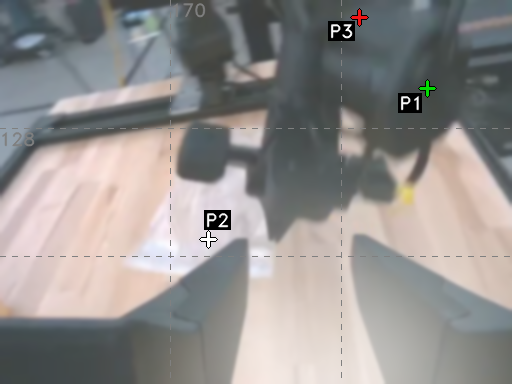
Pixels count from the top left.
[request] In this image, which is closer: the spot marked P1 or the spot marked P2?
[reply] spot marked P1
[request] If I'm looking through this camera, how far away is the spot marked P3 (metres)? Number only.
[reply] 0.184
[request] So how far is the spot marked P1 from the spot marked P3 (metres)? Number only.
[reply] 0.053
